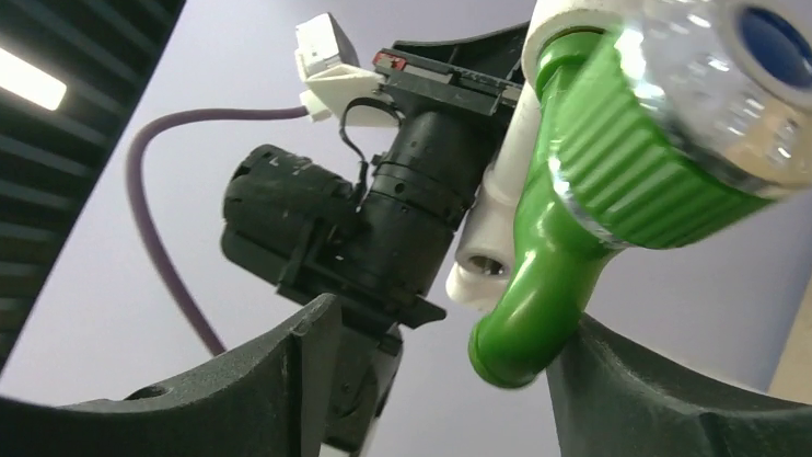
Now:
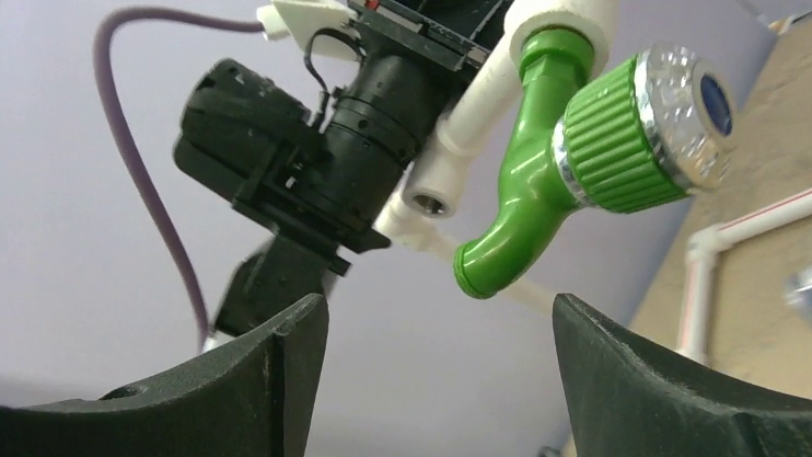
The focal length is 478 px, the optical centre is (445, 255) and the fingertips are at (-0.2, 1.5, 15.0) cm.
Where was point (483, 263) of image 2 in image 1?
[496, 341]
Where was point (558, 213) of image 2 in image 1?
[588, 262]
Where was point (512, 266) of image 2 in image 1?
[541, 340]
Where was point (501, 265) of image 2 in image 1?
[519, 343]
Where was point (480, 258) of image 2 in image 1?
[494, 334]
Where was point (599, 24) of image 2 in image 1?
[623, 15]
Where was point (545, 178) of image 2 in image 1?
[555, 217]
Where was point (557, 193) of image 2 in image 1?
[575, 235]
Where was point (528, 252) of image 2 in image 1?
[558, 319]
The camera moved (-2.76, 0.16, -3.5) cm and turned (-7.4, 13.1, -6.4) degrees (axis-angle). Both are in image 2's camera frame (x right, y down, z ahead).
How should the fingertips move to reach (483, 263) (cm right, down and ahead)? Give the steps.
Match in image 1: (496, 341)
Lens distortion: small
Corrected for the turn = (496, 341) rotated by (7.4, -13.1, 6.4) degrees = (380, 277)
Parallax in x = 380 - 483 = -103 px
Pixels from centre = 380 - 445 = -65 px
Depth = (focal length * move right - pixels from centre * move ahead) / parallax = (478 * (-2.76) - (-65) * (-3.5)) / (-103) = (-1319.28 - 227.5) / (-103) = -1546.78 / (-103) = 15.0 cm
Right of the camera = (x - centre x) * depth / focal length = (483 - 445) * 15.0 / 478 = 1.2 cm
Down from the camera = (y - centre y) * depth / focal length = (263 - 255) * 15.0 / 478 = 0.3 cm
From the fingertips = (right, down, depth) - fingertips = (1.2, 0.3, 15.0) - (-0.2, 1.5, 15.0) = (1.4, -1.2, 0.0) cm
Would the fingertips close on that exact spot? maybe
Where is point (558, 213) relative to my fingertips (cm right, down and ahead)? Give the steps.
Match in image 1: (588, 262)
Lens distortion: small
Corrected for the turn = (588, 262) rotated by (7.4, -13.1, 6.4) degrees = (477, 210)
Parallax in x = 477 - 558 = -81 px
Pixels from centre = 477 - 445 = 32 px
Depth = (focal length * move right - pixels from centre * move ahead) / parallax = (478 * (-2.76) - 32 * (-3.5)) / (-81) = (-1319.28 - (-112)) / (-81) = -1207.28 / (-81) = 14.9 cm
Right of the camera = (x - centre x) * depth / focal length = (558 - 445) * 14.9 / 478 = 3.5 cm
Down from the camera = (y - centre y) * depth / focal length = (213 - 255) * 14.9 / 478 = -1.3 cm
From the fingertips = (right, down, depth) - fingertips = (3.5, -1.3, 14.9) - (-0.2, 1.5, 15.0) = (3.7, -2.8, -0.1) cm
Would the fingertips close on that exact spot? no
